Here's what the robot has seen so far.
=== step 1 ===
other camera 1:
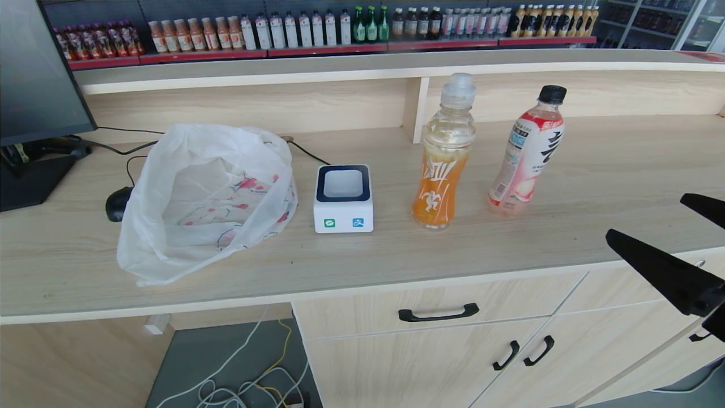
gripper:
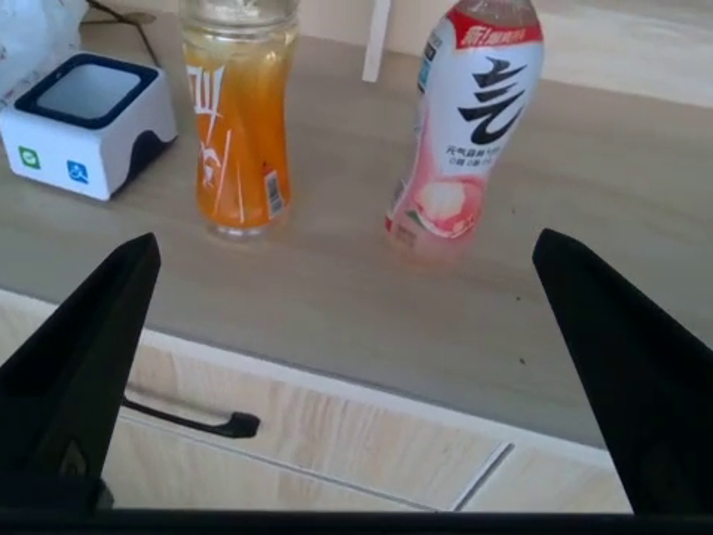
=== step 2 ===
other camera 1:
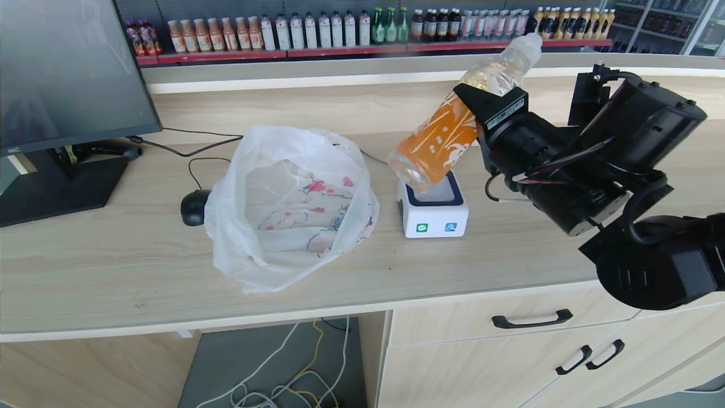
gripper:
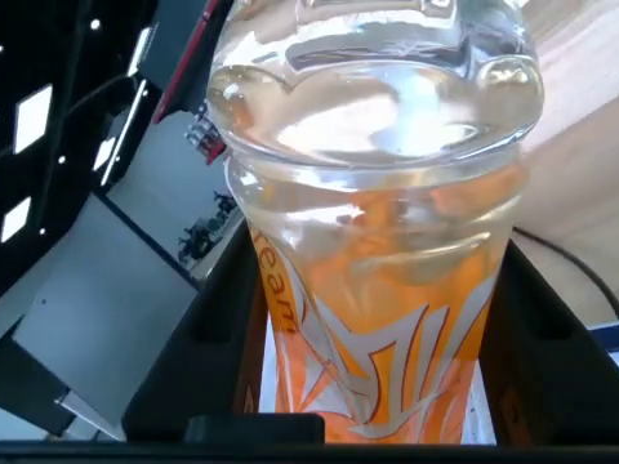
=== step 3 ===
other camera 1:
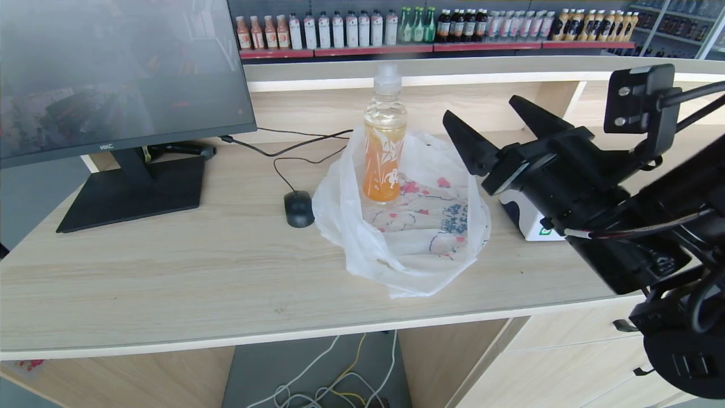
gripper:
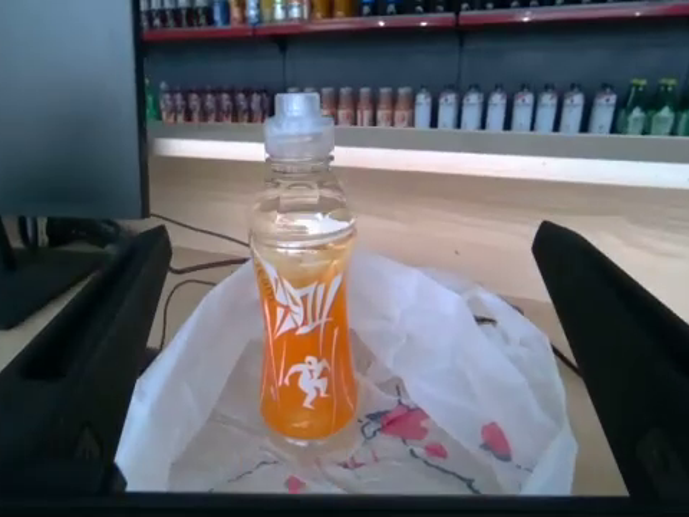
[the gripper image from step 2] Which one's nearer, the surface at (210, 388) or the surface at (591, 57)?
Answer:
The surface at (210, 388).
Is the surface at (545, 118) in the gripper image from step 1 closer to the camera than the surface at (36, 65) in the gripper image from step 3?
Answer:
No.
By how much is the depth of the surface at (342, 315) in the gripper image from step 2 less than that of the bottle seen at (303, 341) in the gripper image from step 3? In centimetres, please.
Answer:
20.7 centimetres.
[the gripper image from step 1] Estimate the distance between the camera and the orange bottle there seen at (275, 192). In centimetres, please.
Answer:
34.5 centimetres.
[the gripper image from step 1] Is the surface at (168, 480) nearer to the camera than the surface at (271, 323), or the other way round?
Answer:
The surface at (271, 323).
